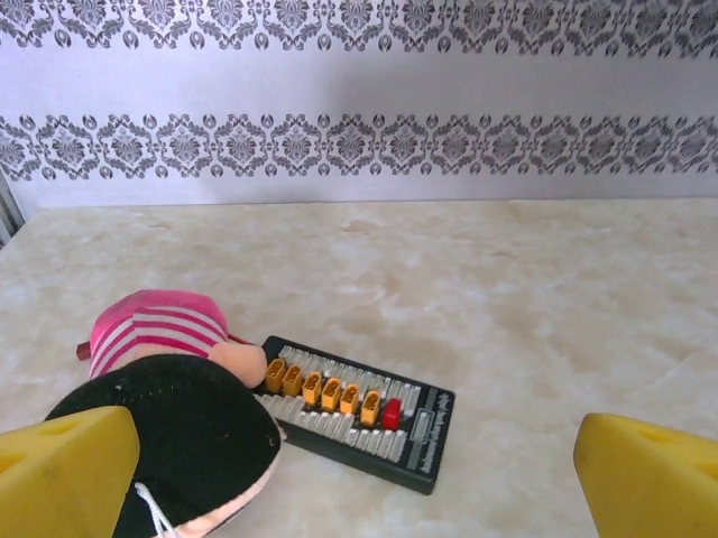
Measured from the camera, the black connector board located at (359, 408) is 29 cm away.
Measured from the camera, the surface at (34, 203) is 50 cm away.
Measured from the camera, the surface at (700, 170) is 55 cm away.
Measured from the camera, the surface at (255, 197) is 52 cm away.
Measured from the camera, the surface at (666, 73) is 47 cm away.
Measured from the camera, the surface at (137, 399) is 20 cm away.
